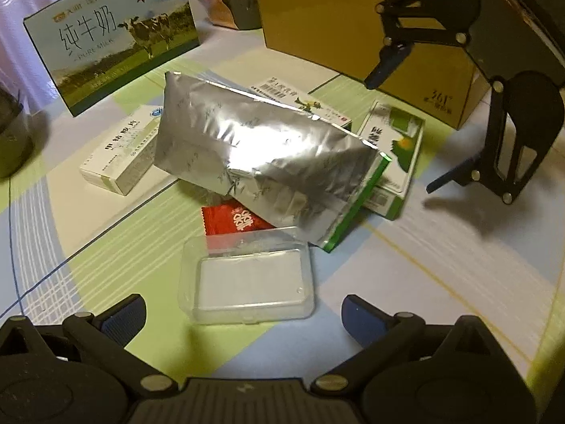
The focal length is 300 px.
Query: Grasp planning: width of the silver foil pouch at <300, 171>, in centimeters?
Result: 7.6cm.
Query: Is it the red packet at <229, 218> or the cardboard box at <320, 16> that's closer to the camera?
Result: The red packet.
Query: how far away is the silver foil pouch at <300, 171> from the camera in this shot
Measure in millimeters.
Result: 194mm.
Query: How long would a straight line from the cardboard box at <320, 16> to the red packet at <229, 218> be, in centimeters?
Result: 29.8cm.
